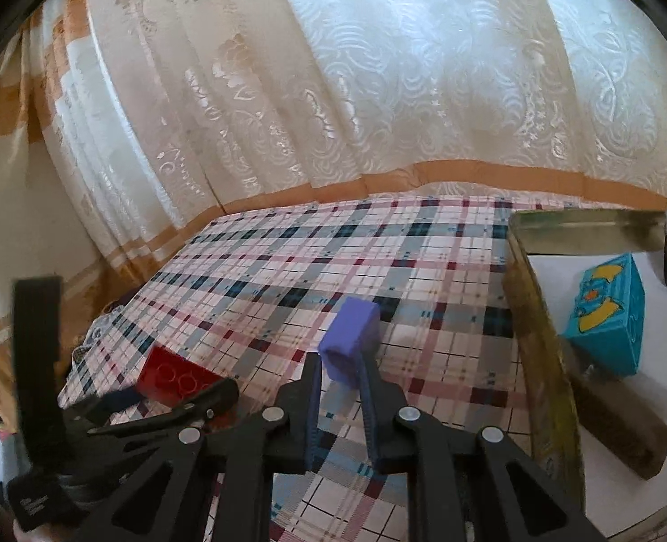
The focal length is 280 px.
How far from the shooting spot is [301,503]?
10.3 cm

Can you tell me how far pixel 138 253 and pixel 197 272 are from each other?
653mm

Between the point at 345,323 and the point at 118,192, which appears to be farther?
the point at 118,192

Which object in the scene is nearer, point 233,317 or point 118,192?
point 233,317

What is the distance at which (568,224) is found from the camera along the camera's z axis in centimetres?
14.3

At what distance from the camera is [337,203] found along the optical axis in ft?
1.214

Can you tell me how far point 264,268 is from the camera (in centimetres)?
30.2

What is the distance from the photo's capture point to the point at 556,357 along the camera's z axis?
2.99 inches

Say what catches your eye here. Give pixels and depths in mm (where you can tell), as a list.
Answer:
- purple block (350, 339): 136 mm
- brown block (621, 420)
- teal box (611, 312)
- gold tin tray (540, 339): 94 mm
- plaid tablecloth (334, 259): 270 mm
- red brick (172, 375)

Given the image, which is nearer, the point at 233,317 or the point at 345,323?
the point at 345,323

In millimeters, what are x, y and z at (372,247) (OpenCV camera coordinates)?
(38, -23, 266)

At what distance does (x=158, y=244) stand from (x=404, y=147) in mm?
627

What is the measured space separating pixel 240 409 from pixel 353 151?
302 millimetres

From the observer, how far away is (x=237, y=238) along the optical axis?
404 millimetres

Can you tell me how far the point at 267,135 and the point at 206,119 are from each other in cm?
12.5

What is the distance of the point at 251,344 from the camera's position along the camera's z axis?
0.211 m

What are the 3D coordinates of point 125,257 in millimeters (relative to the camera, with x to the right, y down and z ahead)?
(-800, -67, 839)

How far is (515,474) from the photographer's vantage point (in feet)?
0.144
